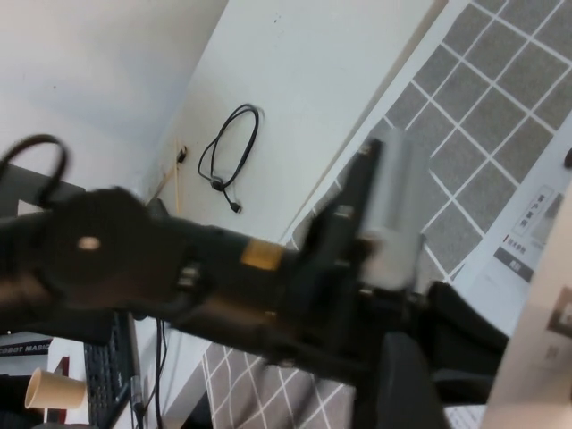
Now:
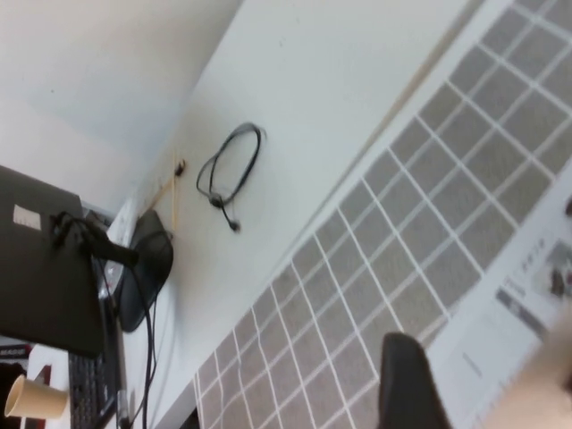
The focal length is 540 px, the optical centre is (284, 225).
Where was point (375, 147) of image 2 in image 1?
[372, 117]
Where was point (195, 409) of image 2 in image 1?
[205, 389]
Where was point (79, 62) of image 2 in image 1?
[77, 54]
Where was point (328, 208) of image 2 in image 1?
[326, 182]
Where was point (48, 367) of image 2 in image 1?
[66, 359]
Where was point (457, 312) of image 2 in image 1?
[457, 275]
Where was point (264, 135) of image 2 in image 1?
[261, 115]
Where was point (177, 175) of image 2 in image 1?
[179, 162]
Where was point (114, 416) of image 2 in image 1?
[129, 402]
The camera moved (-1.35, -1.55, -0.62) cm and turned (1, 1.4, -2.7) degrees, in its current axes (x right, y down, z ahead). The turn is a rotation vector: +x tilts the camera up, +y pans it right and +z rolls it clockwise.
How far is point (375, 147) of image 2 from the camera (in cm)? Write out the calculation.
Same point in image 1: (372, 117)
Lens distortion: small
With the camera's turn undone = (372, 117) rotated by (-1, -1.4, 2.7) degrees = (363, 131)
Parallax in y = 131 − 147 = -16 px
Pixels from centre = 131 − 225 = -94 px
Depth = (focal length × move down − pixels from centre × move ahead) / parallax = (540 × (-1.55) − (-94) × (-0.62)) / (-16) = (-837 − 58.28) / (-16) = -895.28 / (-16) = 56.0 cm
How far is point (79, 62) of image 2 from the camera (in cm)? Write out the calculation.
Same point in image 1: (77, 54)
Lens distortion: small
With the camera's turn undone = (77, 54) rotated by (-1, -1.4, 2.7) degrees = (71, 53)
Parallax in y = 53 − 62 = -9 px, too small to triangulate
Depth by eye ≈ 122.7 cm
